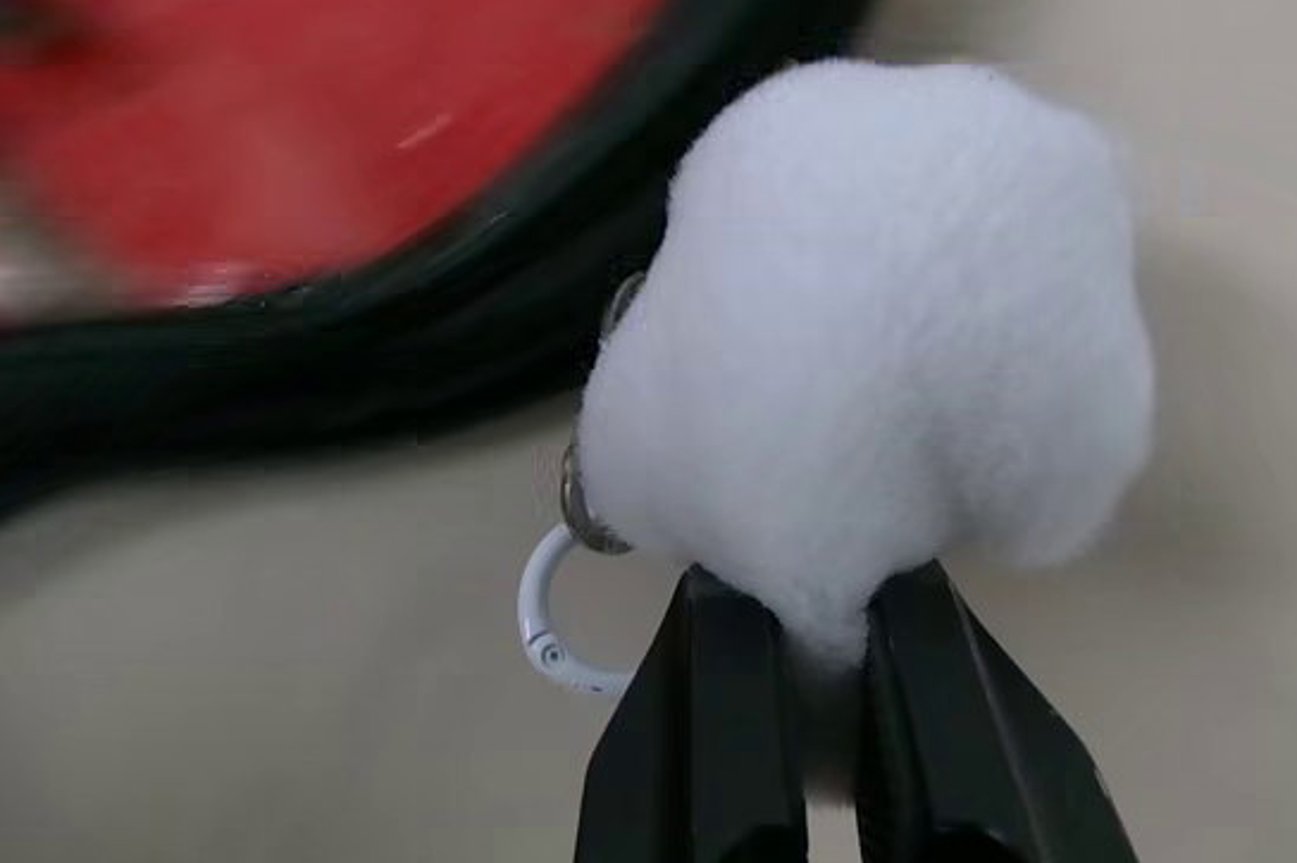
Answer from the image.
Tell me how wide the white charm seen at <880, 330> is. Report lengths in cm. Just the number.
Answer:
4.5
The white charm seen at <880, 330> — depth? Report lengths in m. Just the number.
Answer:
0.068
